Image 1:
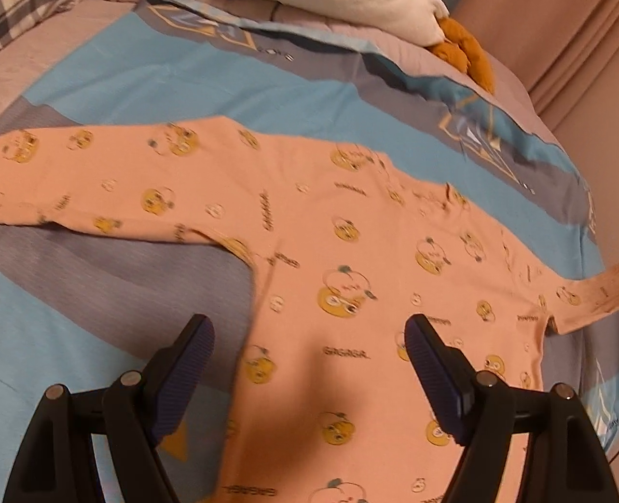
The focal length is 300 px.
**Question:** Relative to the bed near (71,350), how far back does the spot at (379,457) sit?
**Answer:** roughly 3 cm

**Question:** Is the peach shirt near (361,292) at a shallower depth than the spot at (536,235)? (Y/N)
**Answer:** Y

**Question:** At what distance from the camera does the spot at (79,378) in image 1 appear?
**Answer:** roughly 13 cm

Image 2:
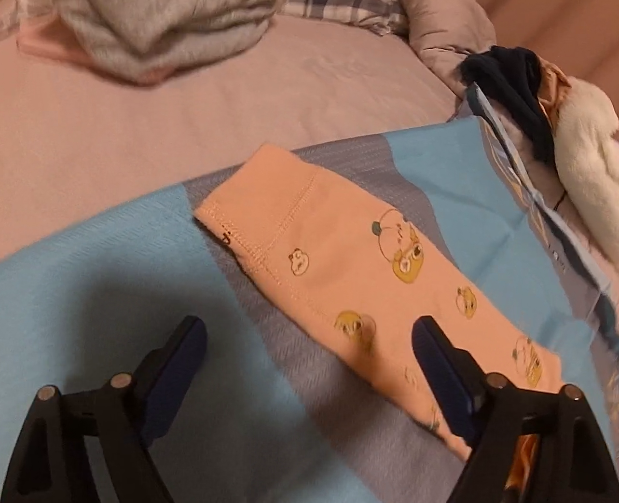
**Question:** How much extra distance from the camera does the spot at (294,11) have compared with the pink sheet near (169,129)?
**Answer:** roughly 18 cm

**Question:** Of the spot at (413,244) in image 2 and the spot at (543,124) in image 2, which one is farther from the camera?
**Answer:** the spot at (543,124) in image 2

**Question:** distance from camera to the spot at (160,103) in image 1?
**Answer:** roughly 26 cm

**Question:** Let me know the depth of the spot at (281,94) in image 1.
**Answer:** roughly 33 cm

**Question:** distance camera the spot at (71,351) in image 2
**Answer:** roughly 8 cm

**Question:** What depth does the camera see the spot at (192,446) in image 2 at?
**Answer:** roughly 9 cm

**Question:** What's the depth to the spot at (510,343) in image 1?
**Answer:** roughly 26 cm

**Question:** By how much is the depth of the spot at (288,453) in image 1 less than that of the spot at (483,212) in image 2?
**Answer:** 13 cm

